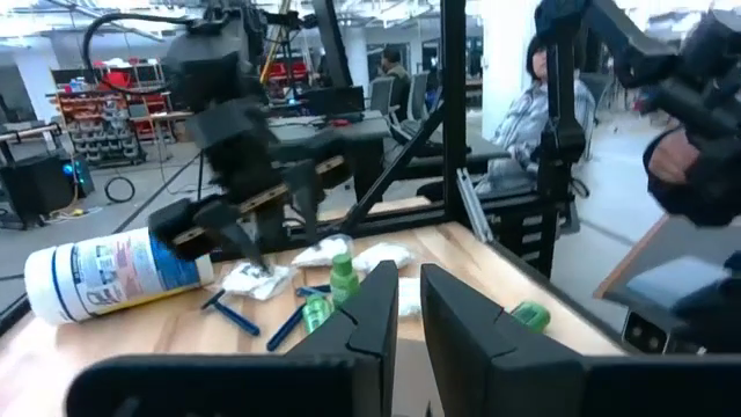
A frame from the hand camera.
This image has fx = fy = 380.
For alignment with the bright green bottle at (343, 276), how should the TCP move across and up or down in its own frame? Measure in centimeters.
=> The sideways and vertical offset from the gripper's axis to the bright green bottle at (343, 276) is 4.6 centimeters to the left and 15.9 centimeters down.
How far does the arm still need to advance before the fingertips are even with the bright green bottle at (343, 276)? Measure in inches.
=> The bright green bottle at (343, 276) is 11.0 inches ahead.
